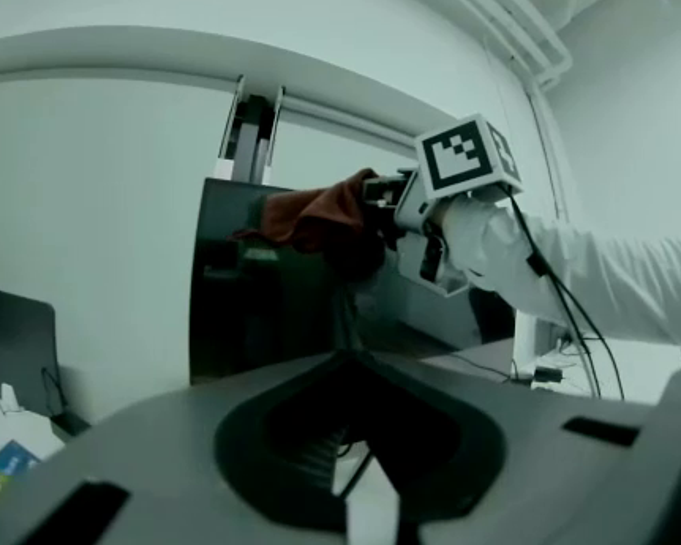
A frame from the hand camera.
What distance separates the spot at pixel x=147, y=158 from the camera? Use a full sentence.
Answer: Seen from the camera, the spot at pixel x=147, y=158 lies at a depth of 52.8 centimetres.
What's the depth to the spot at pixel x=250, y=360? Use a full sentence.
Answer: Seen from the camera, the spot at pixel x=250, y=360 lies at a depth of 28.0 centimetres.
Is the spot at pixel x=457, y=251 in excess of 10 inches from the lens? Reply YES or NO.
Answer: NO
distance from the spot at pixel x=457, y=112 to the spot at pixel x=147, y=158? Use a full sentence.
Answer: distance from the spot at pixel x=457, y=112 to the spot at pixel x=147, y=158 is roughly 117.0 centimetres
